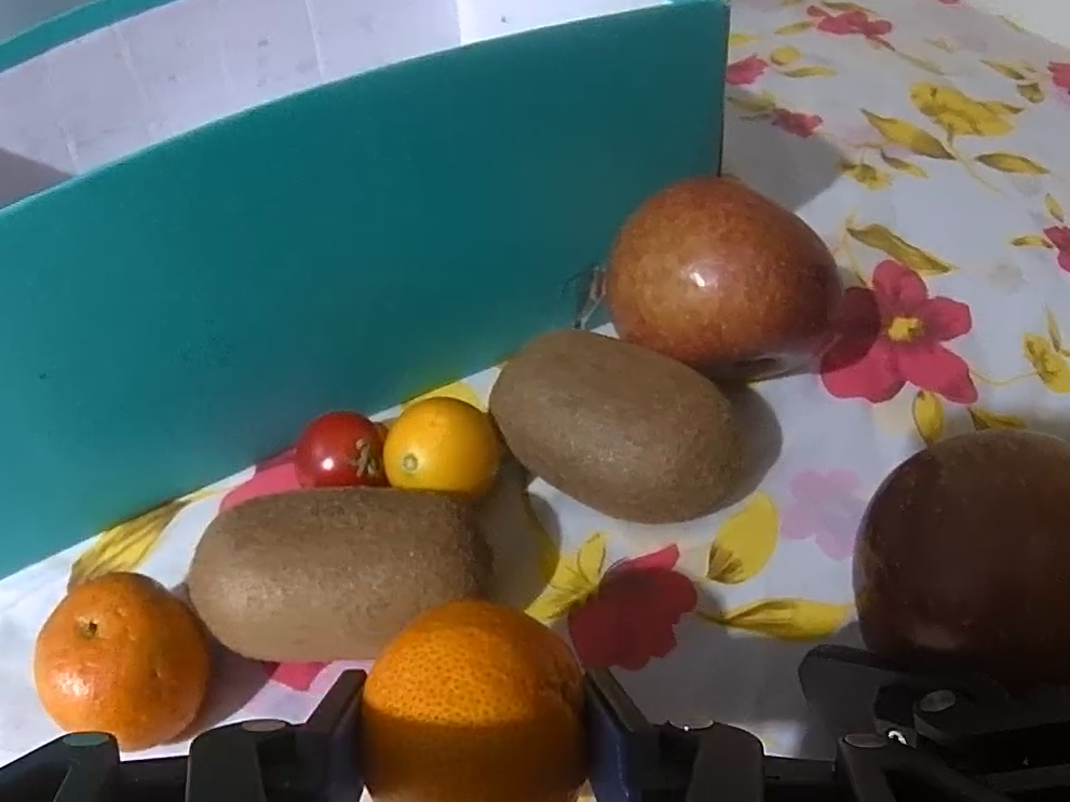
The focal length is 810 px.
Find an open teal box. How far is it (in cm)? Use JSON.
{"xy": [211, 300], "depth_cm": 19.2}
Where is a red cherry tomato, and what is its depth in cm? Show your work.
Location: (342, 448)
Endpoints: (294, 451), (382, 447)
Apparent size = √((382 − 294)² + (451 − 447)²) = 88 px
Physical size ≈ 2.5 cm
Distance = focal length × physical size ÷ apparent size = 810 × 2.5 ÷ 88 = 23.0 cm
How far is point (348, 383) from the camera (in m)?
0.23
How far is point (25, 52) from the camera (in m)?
0.28
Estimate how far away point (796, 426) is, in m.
0.23
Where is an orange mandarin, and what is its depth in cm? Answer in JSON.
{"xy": [472, 721], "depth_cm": 11.5}
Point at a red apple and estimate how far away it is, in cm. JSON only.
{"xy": [718, 273], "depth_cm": 19.9}
